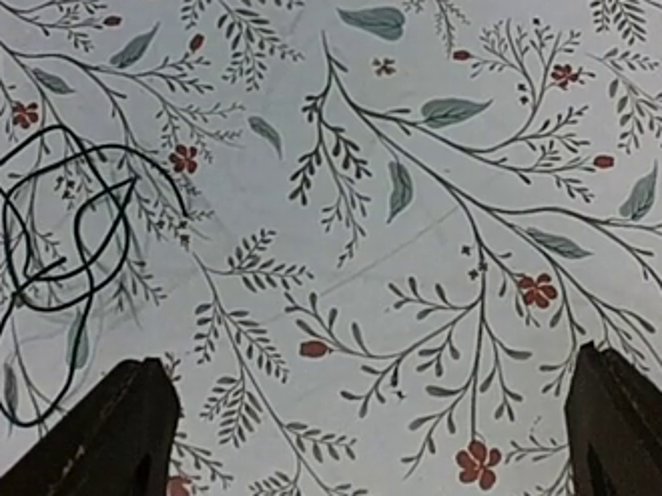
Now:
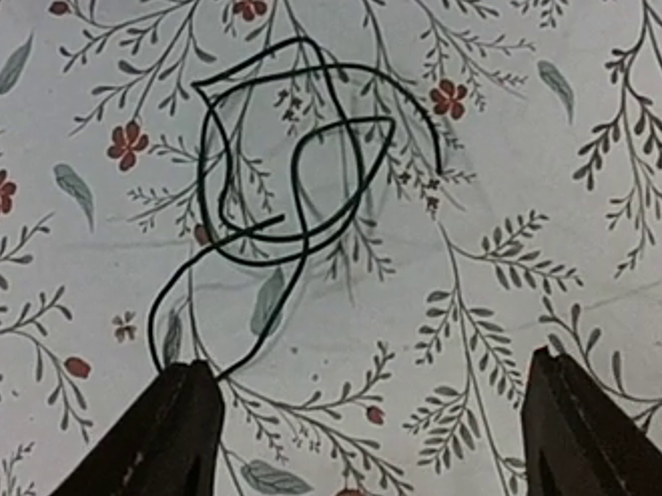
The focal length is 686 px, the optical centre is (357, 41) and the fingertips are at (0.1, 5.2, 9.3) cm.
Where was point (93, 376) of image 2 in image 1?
out of view
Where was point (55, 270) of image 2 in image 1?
out of view
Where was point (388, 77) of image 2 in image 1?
[135, 151]
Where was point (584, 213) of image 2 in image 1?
[303, 223]
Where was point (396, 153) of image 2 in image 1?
[150, 207]
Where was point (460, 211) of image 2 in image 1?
[207, 241]
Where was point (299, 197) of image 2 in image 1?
[84, 255]
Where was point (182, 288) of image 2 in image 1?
[10, 345]
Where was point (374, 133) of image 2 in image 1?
[131, 195]
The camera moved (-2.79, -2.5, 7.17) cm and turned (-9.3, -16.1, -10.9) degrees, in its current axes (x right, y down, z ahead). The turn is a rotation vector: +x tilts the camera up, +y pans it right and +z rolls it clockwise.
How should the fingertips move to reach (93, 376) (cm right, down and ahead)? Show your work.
In image 1: out of view, so can't triangulate
Depth by eye ≈ 21.4 cm
Right of the camera ≈ -9.5 cm
Down from the camera ≈ 12.0 cm
From the fingertips = (right, down, depth) − fingertips = (-9.5, 12.0, 21.4) − (0.1, 5.2, 9.3) = (-9.6, 6.8, 12.1) cm
Between the fingers? no
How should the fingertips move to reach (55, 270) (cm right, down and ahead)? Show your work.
In image 1: out of view, so can't triangulate
Depth by eye ≈ 23.3 cm
Right of the camera ≈ -11.5 cm
Down from the camera ≈ 8.7 cm
From the fingertips = (right, down, depth) − fingertips = (-11.5, 8.7, 23.3) − (0.1, 5.2, 9.3) = (-11.6, 3.5, 14.0) cm
Between the fingers? no
